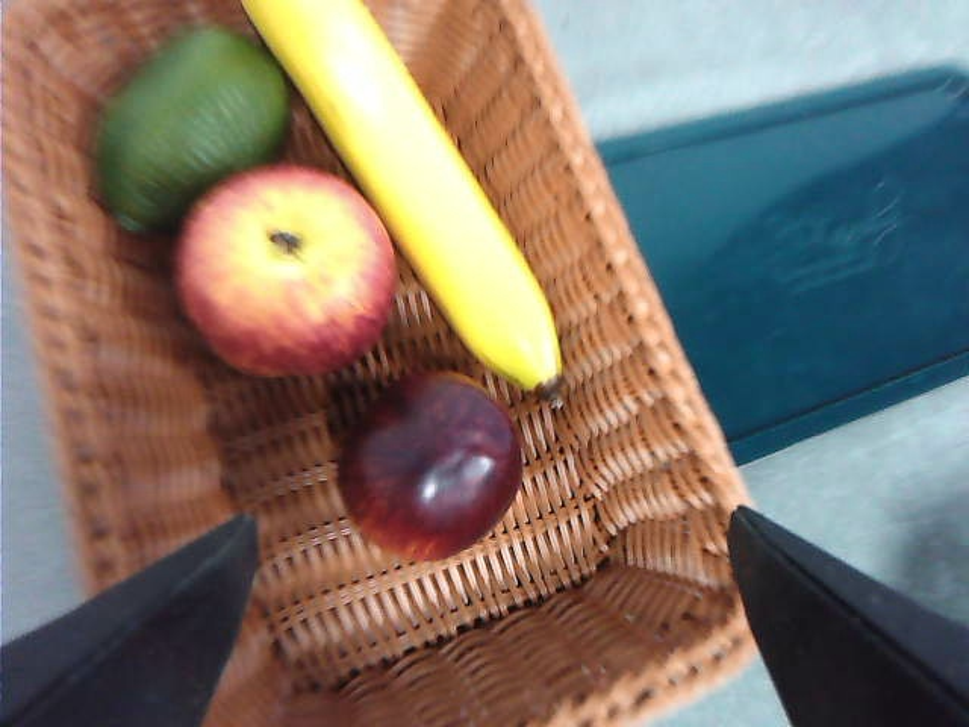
vertical end effector jog to the green fruit in wrist frame	Up 67 millimetres
lateral correction for the dark green tray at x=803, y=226	Right
the yellow banana target offset from the jaw tips	Left 52 millimetres, up 81 millimetres and forward 160 millimetres
